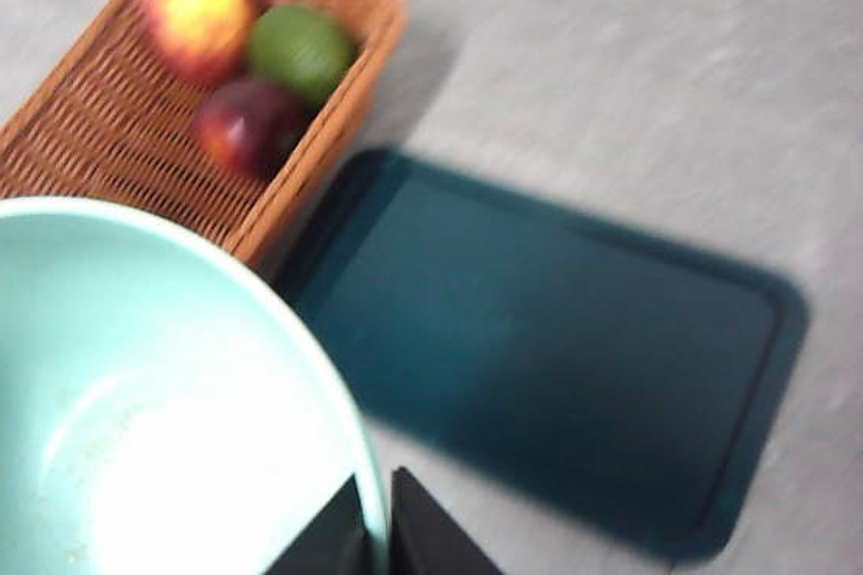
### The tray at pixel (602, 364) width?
Approx. 154mm

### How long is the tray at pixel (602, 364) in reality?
Approx. 267mm

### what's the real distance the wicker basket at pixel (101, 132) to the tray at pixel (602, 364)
Approx. 345mm

